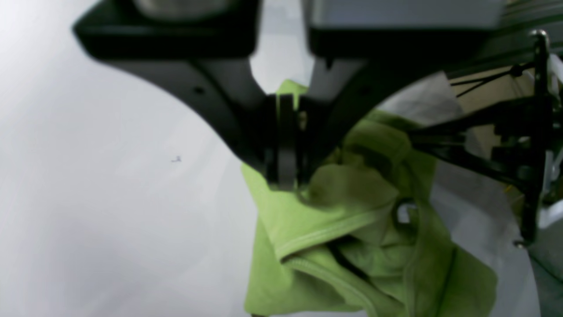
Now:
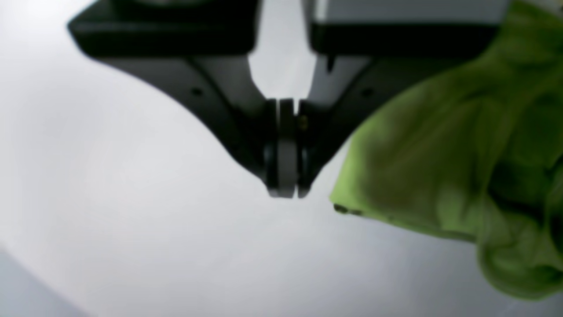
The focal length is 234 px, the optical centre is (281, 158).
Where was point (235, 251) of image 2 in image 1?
out of view
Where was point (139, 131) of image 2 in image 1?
[22, 195]
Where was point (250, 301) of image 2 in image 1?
out of view
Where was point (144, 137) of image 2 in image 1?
[28, 203]
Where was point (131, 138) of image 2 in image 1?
[12, 202]
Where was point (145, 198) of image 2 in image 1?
[20, 279]
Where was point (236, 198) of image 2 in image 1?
[142, 281]
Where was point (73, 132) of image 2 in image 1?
out of view
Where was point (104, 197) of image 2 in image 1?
out of view
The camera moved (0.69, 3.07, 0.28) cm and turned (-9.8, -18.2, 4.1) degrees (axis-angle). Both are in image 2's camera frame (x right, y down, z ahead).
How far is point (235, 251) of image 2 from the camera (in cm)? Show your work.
Match in image 1: out of view, so can't triangulate
Estimated depth: about 25.4 cm
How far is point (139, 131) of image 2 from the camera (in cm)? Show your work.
Match in image 1: (22, 195)
Lens distortion: small
With the camera's turn undone = (22, 195) rotated by (9.8, 18.2, -4.1) degrees = (151, 162)
Parallax in y = 162 - 131 = 31 px
Pixels from centre = 162 - 158 = 4 px
Depth = (focal length * move down - pixels from centre * move ahead) / parallax = (234 * 3.07 - 4 * 0.28) / 31 = (718.38 - 1.12) / 31 = 717.26 / 31 = 23.1 cm
